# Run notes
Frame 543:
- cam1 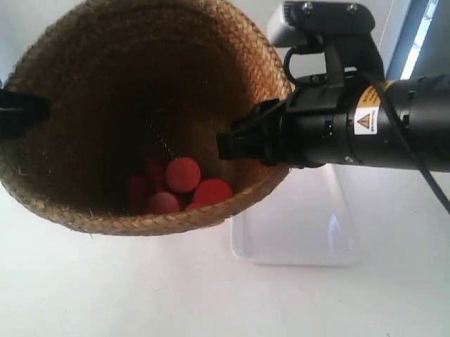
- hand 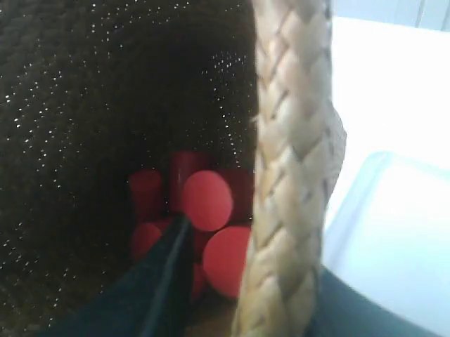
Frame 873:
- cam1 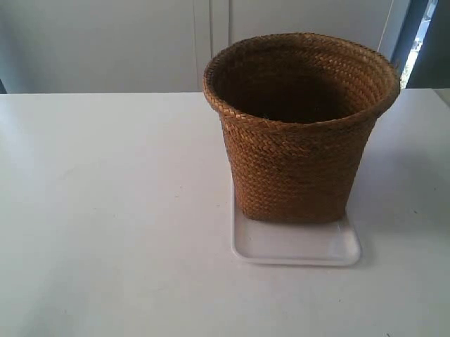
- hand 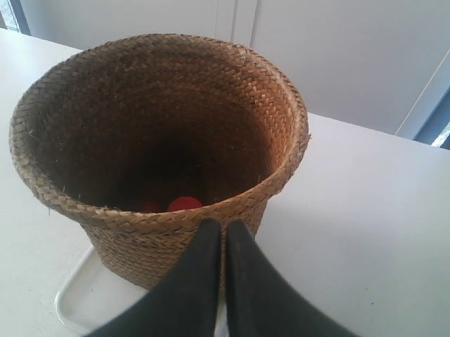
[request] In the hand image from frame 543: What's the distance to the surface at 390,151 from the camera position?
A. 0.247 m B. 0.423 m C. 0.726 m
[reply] B. 0.423 m
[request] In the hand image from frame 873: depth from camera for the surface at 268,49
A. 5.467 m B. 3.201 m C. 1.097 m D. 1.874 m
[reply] C. 1.097 m
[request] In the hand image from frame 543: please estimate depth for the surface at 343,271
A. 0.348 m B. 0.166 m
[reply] A. 0.348 m
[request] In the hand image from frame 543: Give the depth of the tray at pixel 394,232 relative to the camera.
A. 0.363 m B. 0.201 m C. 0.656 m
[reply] A. 0.363 m
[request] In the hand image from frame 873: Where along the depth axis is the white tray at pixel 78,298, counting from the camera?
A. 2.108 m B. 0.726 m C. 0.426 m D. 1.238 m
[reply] C. 0.426 m
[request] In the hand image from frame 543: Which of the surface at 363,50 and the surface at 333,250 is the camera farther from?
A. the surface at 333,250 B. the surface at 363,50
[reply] B. the surface at 363,50
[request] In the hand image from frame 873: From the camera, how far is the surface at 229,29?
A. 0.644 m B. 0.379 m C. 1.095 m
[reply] C. 1.095 m
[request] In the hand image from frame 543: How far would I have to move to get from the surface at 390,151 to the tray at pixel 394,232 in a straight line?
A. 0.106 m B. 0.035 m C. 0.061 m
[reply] A. 0.106 m
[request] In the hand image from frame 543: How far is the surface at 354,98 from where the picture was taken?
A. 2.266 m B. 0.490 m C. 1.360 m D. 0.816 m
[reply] B. 0.490 m
